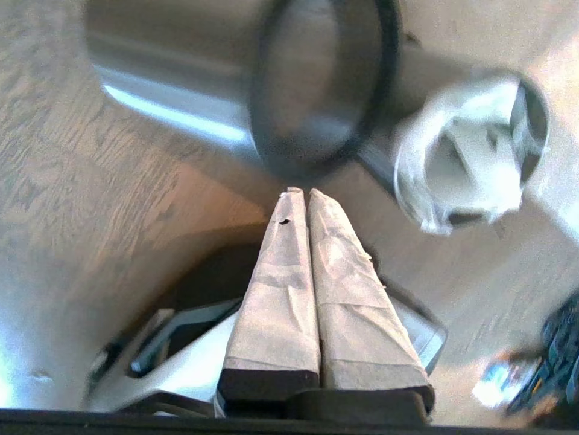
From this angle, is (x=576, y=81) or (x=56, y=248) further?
(x=576, y=81)

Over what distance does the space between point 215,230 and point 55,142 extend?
0.32 meters

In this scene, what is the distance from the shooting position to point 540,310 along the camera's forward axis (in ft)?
3.86

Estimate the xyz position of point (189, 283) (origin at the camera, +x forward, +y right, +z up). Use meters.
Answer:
(0.750, -0.196, -0.128)

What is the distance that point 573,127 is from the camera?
0.94 m

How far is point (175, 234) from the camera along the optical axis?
759 mm

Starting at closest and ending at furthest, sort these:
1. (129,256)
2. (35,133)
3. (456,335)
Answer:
(35,133) < (129,256) < (456,335)

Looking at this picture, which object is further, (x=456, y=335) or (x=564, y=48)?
(x=456, y=335)

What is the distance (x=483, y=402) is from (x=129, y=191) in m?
1.32

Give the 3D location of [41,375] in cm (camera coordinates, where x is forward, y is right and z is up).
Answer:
(84.5, -56.4, -35.8)

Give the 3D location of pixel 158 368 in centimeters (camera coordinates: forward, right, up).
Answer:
(60.4, -20.8, -23.9)

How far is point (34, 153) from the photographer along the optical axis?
0.63 meters

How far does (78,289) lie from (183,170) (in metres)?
0.33

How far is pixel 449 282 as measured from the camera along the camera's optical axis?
104.1cm

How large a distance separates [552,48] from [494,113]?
1.610 ft

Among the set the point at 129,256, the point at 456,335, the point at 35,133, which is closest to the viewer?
the point at 35,133

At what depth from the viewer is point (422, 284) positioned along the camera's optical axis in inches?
40.22

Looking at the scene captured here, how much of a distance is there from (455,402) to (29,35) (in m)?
1.48

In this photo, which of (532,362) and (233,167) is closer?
(233,167)

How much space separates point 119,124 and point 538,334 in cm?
129.0

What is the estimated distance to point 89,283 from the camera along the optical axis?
76.2cm

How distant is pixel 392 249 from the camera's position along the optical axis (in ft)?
3.12

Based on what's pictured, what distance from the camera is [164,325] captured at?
0.59m
